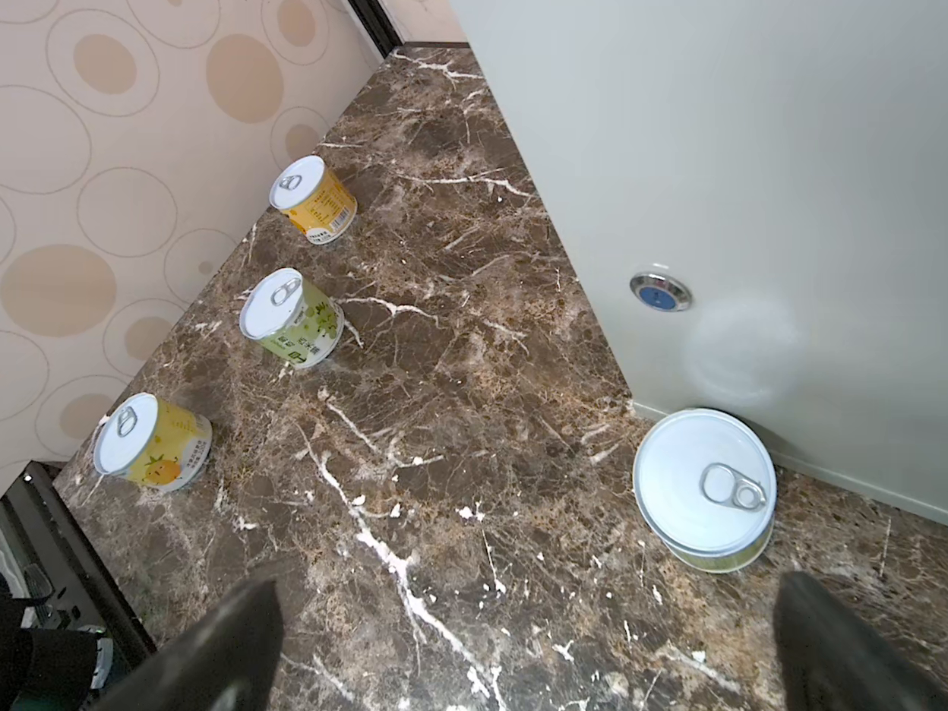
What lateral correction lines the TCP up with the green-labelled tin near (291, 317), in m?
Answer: 0.22 m left.
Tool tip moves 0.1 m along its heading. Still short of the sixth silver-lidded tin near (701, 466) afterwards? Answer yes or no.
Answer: Yes.
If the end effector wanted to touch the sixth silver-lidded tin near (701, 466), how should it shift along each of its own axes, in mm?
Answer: 101 mm right; 115 mm down; 156 mm forward.
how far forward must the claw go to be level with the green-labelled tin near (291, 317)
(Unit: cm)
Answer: About 37 cm.
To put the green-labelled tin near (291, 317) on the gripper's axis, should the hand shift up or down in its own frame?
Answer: Down.
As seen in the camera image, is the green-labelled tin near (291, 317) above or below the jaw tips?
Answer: Above.
